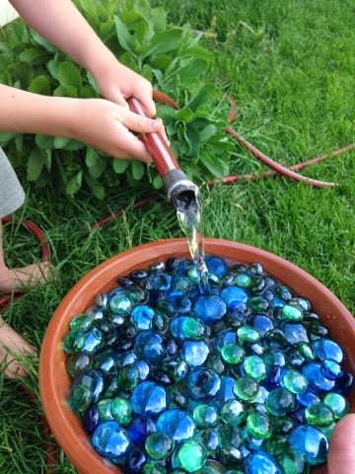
The glass marble at 309,443 and the blue glass marble at 111,439: distance? [cm] A rough figure will do. Number only.
14

Is it the case that the surface at 84,47 lies farther from the camera than the blue glass marble at 111,439? (yes/no)
Yes.

Estimate the camera's range to the glass marble at 309,443. [cm] A rough figure will do. Number only.
64

Is it more than 150 cm from the camera to the surface at 205,278? (yes/no)
No.

In three-dimensional space, how far apart are the surface at 299,276 and the surface at 260,315? [cm] A rough figure will do. Number only.
5

What's the depth to the surface at 299,276? [cm] A rough figure will do. Number only.
75

Please tell me the depth of the surface at 260,315 as seen from the camera. [cm] A rough figure will do. Number only.
73

